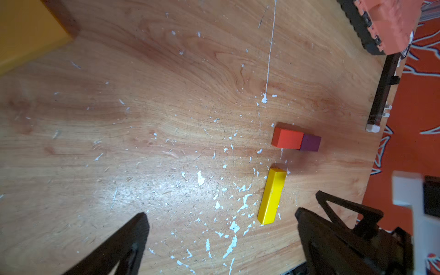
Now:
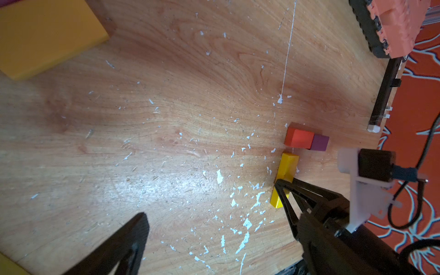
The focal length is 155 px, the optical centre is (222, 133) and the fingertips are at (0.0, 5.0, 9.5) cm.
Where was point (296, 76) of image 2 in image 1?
[281, 75]
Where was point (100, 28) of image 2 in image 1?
[59, 30]
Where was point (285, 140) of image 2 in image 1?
[273, 140]
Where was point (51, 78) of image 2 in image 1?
[14, 79]
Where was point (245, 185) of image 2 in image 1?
[230, 187]
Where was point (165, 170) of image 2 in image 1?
[140, 171]
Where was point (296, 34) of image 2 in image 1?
[278, 32]
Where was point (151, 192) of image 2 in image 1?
[125, 193]
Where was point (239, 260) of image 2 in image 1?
[227, 265]
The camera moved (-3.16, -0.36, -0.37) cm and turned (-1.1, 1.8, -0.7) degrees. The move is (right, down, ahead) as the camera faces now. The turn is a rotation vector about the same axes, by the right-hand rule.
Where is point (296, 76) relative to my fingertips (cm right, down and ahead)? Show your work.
In image 1: (281, 75)
Lens distortion: small
With the camera's turn undone = (281, 75) rotated by (1.1, -1.8, 0.7) degrees = (277, 73)
Shift in x = 277 − 296 = -19 px
Pixels from centre = 277 − 222 = 55 px
Depth = (focal length × move right − pixels from centre × move ahead) ÷ shift = (155 × (-3.16) − 55 × (-0.37)) ÷ (-19) = (-489.8 − (-20.35)) ÷ (-19) = -469.45 ÷ (-19) = 24.7 cm
Right of the camera ≈ 11.8 cm
Down from the camera ≈ -8.6 cm
From the fingertips = (right, down, depth) − fingertips = (11.8, -8.6, 24.7) − (0.0, 5.0, 9.5) = (11.8, -13.6, 15.2) cm
Between the fingers? no
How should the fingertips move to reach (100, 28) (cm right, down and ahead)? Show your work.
In image 1: (59, 30)
Lens distortion: small
With the camera's turn undone = (59, 30) rotated by (1.1, -1.8, 0.7) degrees = (47, 20)
Shift in x = 47 − 100 = -53 px
Pixels from centre = 47 − 222 = -175 px
Depth = (focal length × move right − pixels from centre × move ahead) ÷ shift = (155 × (-3.16) − (-175) × (-0.37)) ÷ (-53) = (-489.8 − 64.75) ÷ (-53) = -554.55 ÷ (-53) = 10.5 cm
Right of the camera ≈ -8.4 cm
Down from the camera ≈ -6.7 cm
From the fingertips = (right, down, depth) − fingertips = (-8.4, -6.7, 10.5) − (0.0, 5.0, 9.5) = (-8.4, -11.7, 1.0) cm
Between the fingers? no
